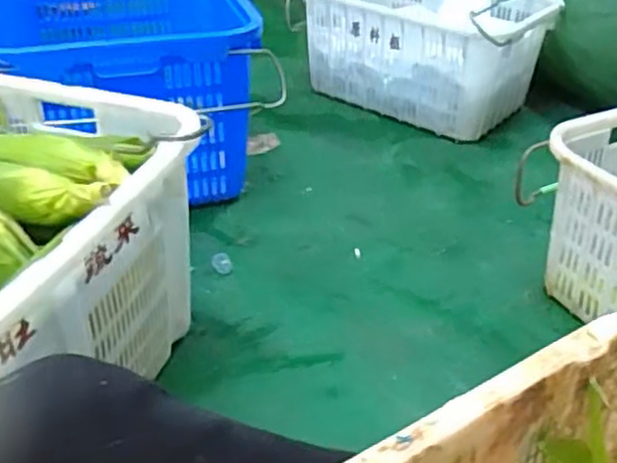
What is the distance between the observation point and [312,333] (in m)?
1.108

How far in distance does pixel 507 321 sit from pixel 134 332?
0.592 metres

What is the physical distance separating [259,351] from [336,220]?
0.400 m

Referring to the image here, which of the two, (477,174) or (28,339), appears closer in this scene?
(28,339)

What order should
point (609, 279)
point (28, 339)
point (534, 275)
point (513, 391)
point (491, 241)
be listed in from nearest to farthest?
point (513, 391), point (28, 339), point (609, 279), point (534, 275), point (491, 241)

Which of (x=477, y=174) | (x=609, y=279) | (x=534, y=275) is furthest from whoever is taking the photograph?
(x=477, y=174)

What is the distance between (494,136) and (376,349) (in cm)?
85.9

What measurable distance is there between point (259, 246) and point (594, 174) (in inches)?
24.56

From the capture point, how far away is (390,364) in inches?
41.14

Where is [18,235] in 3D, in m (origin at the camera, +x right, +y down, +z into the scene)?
(-0.322, 0.005, 0.772)

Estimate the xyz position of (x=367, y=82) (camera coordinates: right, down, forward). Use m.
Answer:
(0.152, -0.386, 1.753)

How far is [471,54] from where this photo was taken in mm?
1476

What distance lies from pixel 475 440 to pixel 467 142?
1.254 meters

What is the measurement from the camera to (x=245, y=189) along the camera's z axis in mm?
1480

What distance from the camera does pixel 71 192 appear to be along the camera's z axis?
0.757 m

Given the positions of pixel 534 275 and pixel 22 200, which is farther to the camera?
pixel 534 275

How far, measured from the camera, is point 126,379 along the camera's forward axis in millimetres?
533

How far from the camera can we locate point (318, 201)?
4.789 ft

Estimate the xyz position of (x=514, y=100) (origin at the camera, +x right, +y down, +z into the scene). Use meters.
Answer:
(0.550, -0.349, 1.790)

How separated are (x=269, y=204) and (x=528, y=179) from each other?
0.537 meters

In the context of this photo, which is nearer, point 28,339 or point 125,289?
point 28,339

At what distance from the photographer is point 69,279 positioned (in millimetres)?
685

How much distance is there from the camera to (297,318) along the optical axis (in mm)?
1136
